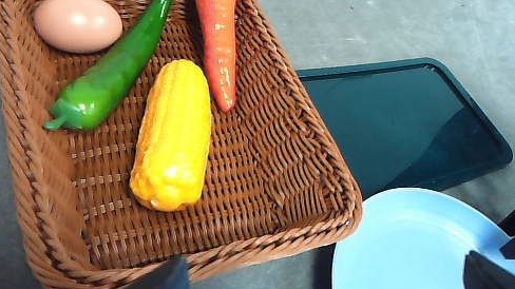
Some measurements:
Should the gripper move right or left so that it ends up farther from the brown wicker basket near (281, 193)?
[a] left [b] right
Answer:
b
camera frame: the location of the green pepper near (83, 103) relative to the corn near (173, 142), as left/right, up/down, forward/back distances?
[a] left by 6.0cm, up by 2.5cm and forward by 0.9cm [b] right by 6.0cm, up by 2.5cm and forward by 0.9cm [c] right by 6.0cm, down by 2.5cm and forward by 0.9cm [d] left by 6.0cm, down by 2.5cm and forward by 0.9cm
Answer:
a
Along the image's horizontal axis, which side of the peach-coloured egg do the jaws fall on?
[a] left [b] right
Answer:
b
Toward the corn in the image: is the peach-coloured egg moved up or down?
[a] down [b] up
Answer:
a
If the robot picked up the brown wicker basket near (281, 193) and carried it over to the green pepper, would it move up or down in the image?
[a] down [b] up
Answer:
b
